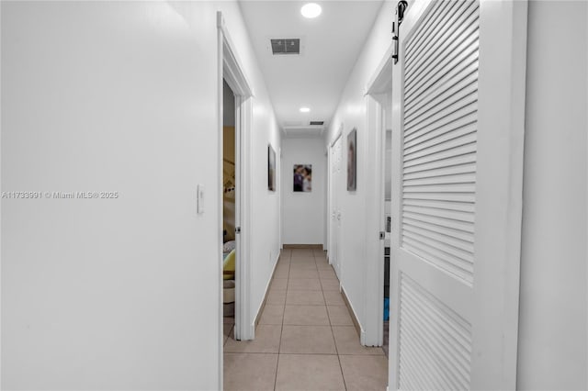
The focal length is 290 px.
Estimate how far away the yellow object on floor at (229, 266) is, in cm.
290.6
